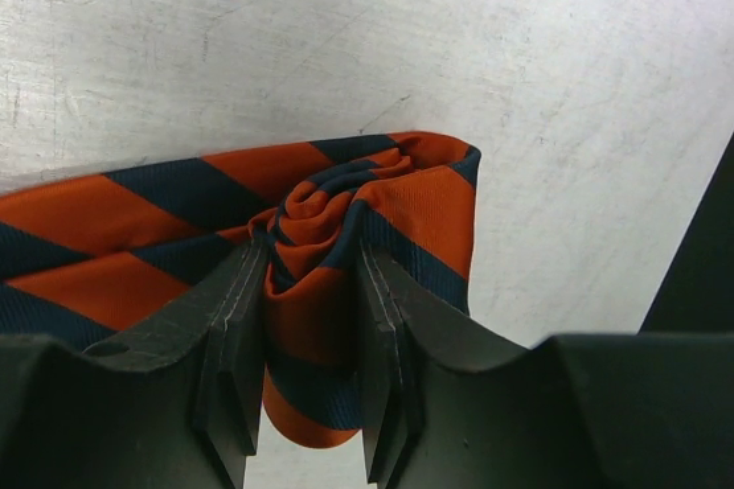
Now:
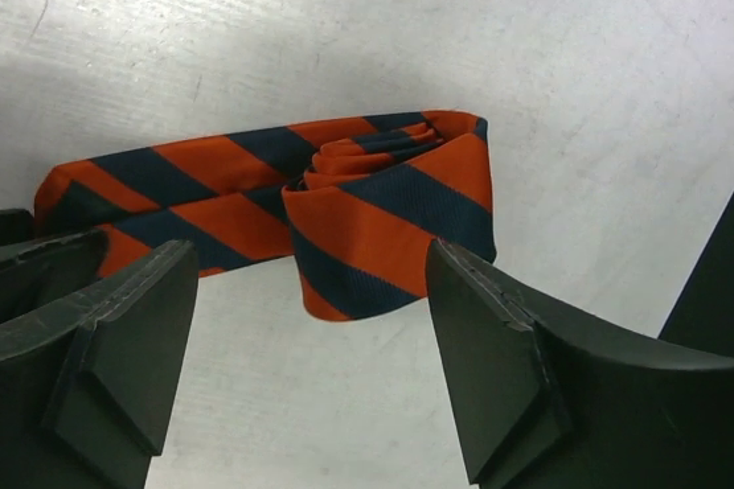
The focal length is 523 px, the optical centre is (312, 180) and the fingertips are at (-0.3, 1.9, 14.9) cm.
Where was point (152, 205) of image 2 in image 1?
out of view
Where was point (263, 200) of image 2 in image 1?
[164, 259]
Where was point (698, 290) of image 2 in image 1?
[682, 274]
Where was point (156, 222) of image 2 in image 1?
out of view
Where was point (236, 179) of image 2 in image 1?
[123, 234]
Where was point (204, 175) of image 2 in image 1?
[69, 234]
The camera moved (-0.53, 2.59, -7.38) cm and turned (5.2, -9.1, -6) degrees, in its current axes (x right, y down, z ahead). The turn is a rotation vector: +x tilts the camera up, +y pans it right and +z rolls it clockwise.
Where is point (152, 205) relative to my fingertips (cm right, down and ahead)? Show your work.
Same point in image 1: out of view, so can't triangulate
Depth by eye ~ 22.9 cm
Right of the camera = (x - centre x) * depth / focal length = (152 - 312) * 22.9 / 523 = -7.0 cm
Down from the camera = (y - centre y) * depth / focal length = (205 - 180) * 22.9 / 523 = 1.1 cm
From the fingertips = (right, down, depth) - fingertips = (-7.0, 1.1, 22.9) - (-0.3, 1.9, 14.9) = (-6.7, -0.8, 8.0) cm
Between the fingers? no
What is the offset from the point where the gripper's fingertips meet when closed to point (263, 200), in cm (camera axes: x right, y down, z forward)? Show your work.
Same point in image 1: (164, 259)
Lens distortion: small
With the camera's turn undone = (164, 259) rotated by (-5.2, 9.1, 6) degrees = (239, 293)
Shift in y = 293 - 200 = 93 px
Pixels from centre = 293 - 180 = 113 px
Depth = (focal length * move down - pixels from centre * move ahead) / shift = (523 * 2.59 - 113 * (-7.38)) / 93 = (1354.57 - (-833.94)) / 93 = 2188.51 / 93 = 23.5 cm
Right of the camera = (x - centre x) * depth / focal length = (263 - 312) * 23.5 / 523 = -2.2 cm
Down from the camera = (y - centre y) * depth / focal length = (200 - 180) * 23.5 / 523 = 0.9 cm
From the fingertips = (right, down, depth) - fingertips = (-2.2, 0.9, 23.5) - (-0.3, 1.9, 14.9) = (-1.9, -1.0, 8.6) cm
Between the fingers? no
